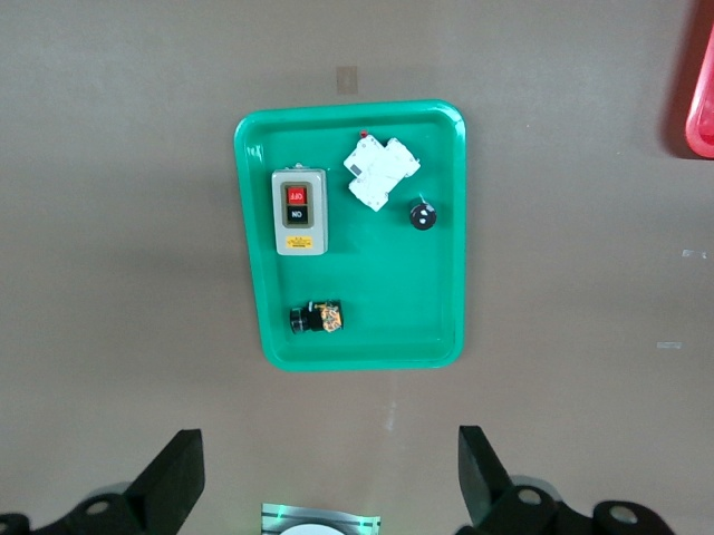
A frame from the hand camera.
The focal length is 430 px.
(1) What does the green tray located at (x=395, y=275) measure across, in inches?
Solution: 10 inches.
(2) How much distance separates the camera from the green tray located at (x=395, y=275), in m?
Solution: 0.56 meters.
